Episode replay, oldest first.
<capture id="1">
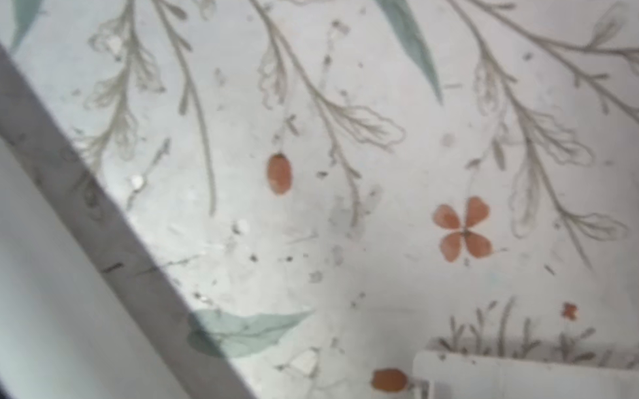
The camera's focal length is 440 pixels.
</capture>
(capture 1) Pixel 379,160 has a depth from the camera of 9.6 cm.
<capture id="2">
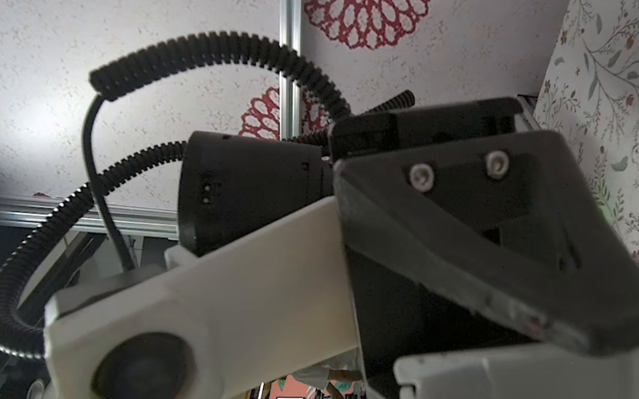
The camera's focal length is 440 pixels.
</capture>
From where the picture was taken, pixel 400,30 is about 65.1 cm away.
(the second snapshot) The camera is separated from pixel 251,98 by 73.4 cm.
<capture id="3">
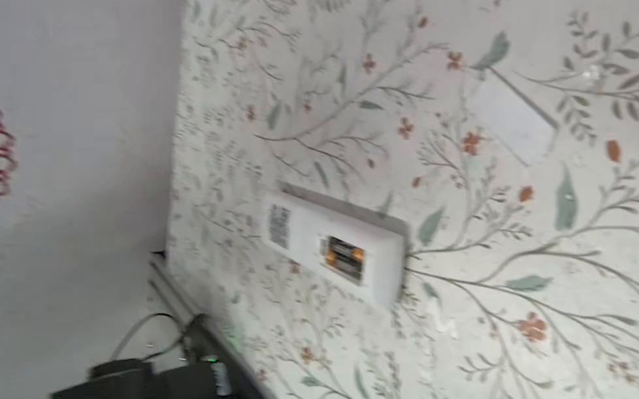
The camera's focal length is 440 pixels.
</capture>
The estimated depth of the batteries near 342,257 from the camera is 32.0 cm.
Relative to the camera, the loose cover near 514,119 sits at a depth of 22.1 cm.
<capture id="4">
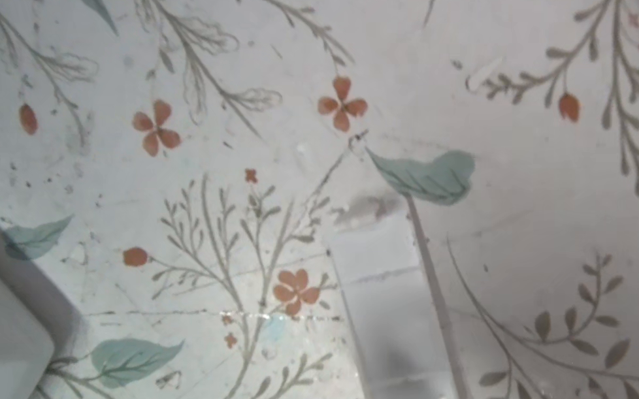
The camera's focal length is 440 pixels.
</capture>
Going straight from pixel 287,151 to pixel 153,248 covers 5.0 cm.
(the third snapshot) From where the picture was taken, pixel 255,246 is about 48.4 cm away.
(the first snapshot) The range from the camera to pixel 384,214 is 9.6 cm.
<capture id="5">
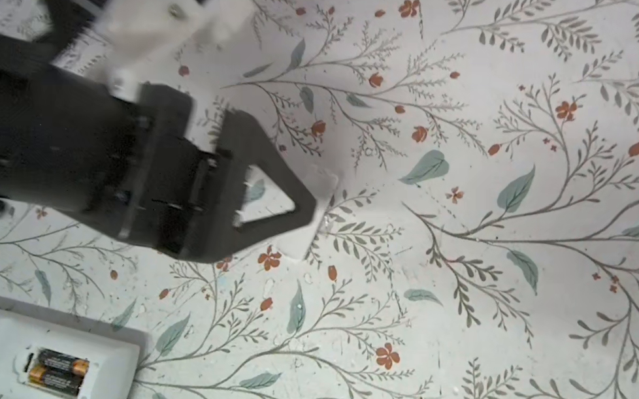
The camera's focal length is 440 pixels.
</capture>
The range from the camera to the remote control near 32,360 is 35.0 cm.
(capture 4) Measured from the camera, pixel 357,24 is 11.4 cm away.
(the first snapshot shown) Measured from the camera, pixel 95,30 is 10.6 cm away.
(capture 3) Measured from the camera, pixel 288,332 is 42.7 cm away.
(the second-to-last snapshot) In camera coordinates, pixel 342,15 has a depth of 11.6 cm.
